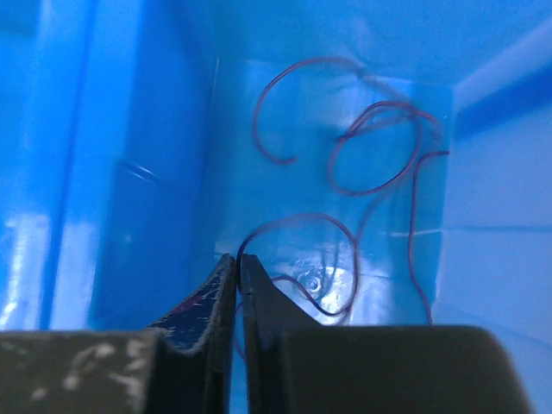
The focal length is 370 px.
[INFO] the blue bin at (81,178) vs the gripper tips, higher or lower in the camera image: higher
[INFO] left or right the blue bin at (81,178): left
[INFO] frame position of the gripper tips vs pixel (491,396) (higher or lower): higher
